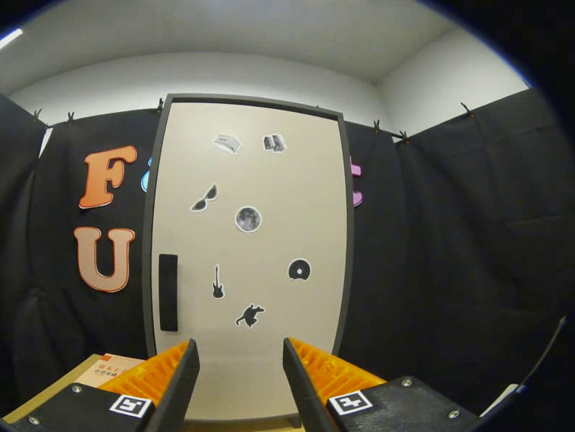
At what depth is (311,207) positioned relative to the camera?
0.42m

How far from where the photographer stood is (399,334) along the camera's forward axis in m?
0.91

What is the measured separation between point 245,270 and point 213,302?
0.262ft

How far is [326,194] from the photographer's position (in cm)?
43.4

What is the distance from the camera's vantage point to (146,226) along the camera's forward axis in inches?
12.78

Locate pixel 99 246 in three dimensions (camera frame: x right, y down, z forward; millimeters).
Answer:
(-717, 115, 700)

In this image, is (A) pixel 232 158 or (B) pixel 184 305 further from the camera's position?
(A) pixel 232 158

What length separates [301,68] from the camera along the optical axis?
4.116ft

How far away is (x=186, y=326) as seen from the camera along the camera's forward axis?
1.039 ft

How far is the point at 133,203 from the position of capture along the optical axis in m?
0.76

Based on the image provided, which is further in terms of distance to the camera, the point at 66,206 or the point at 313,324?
the point at 66,206

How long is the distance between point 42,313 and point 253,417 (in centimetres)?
99.1

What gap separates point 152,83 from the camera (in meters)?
0.90

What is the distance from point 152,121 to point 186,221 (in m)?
0.82

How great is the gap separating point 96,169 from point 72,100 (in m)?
0.62

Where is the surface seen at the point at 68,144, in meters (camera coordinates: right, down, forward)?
(-0.967, -0.439, 0.705)

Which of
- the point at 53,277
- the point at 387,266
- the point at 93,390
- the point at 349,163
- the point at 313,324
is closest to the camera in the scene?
the point at 93,390

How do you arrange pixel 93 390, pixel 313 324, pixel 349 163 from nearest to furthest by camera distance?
1. pixel 93 390
2. pixel 313 324
3. pixel 349 163

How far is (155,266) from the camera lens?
0.32 m

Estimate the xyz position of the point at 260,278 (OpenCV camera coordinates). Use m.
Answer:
(-0.042, 0.115, 0.371)

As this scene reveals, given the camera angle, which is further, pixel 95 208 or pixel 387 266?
pixel 387 266

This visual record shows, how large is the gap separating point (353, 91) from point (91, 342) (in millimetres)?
2141

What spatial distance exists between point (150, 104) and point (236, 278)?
105.0 centimetres
